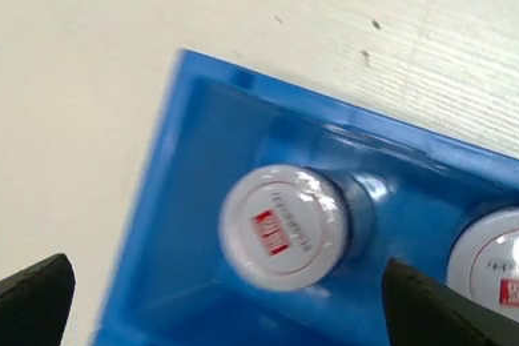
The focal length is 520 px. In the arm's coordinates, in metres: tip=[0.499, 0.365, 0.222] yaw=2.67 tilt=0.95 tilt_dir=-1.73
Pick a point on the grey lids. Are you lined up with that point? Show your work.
Grey lids: pixel (285, 225)
Spot straight below the gripper: (319, 247)
Gap right in the image ~ -0.016 m
Gap up in the image ~ 0.010 m
Image right, in the arm's axes = (cos(yaw), sin(yaw)) = (cos(2.67), sin(2.67)) = (-0.891, 0.454)
Image up, in the arm's axes = (-sin(yaw), cos(yaw)) = (-0.454, -0.891)
Move = gap right * image right + gap up * image up = -0.016 * (-0.891, 0.454) + 0.010 * (-0.454, -0.891) = (0.010, -0.016) m
Goal = tip + move = (0.499, 0.365) + (0.010, -0.016) = (0.509, 0.349) m
Distance to move = sqrt(0.010**2 + (-0.016)**2) = 0.019 m
Lined up (within 0.02 m)? 0.019 < 0.02, so yes
